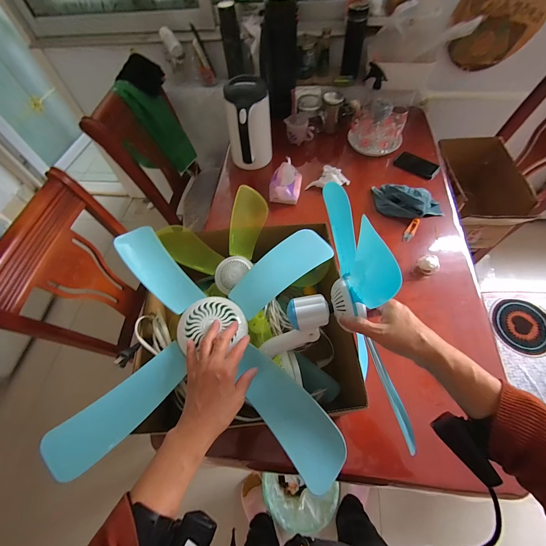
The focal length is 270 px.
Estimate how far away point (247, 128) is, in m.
0.807
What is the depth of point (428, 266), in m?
0.716
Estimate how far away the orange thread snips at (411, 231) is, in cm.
80.8
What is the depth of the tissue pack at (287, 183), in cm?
87.1
